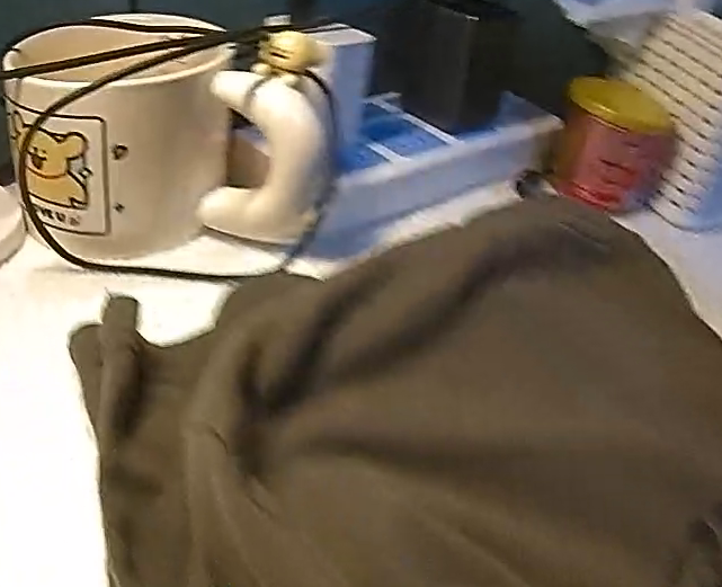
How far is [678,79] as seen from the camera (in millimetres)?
346

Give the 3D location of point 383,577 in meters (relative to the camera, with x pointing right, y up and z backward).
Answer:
(0.006, -0.068, -0.157)

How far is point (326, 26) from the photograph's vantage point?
11.55 inches

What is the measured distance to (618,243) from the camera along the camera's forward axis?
28.2 cm

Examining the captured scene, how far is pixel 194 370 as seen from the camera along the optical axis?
213 mm

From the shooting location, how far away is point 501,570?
0.167 meters

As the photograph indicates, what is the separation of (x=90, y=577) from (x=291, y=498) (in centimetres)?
6.0

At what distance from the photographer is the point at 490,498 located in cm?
18.5

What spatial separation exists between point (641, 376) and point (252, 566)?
15.7cm

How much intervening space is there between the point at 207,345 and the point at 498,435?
95mm

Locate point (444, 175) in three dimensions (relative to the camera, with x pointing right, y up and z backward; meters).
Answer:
(0.041, 0.059, -0.337)

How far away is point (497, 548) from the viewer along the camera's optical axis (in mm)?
173

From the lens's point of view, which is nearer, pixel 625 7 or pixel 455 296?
pixel 455 296

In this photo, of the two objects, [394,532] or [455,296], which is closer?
[394,532]

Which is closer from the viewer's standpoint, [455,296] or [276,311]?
[276,311]

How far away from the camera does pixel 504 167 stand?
0.366 m

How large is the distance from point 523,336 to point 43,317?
0.175 m

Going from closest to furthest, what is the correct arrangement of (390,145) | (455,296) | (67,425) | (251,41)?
1. (67,425)
2. (455,296)
3. (251,41)
4. (390,145)

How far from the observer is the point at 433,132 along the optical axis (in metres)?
0.349

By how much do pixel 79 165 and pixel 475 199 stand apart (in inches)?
7.64

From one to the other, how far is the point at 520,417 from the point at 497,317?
0.045 metres

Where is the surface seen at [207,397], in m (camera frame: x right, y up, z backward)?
(-0.041, -0.027, -0.183)

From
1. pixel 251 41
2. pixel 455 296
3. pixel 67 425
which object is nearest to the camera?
pixel 67 425
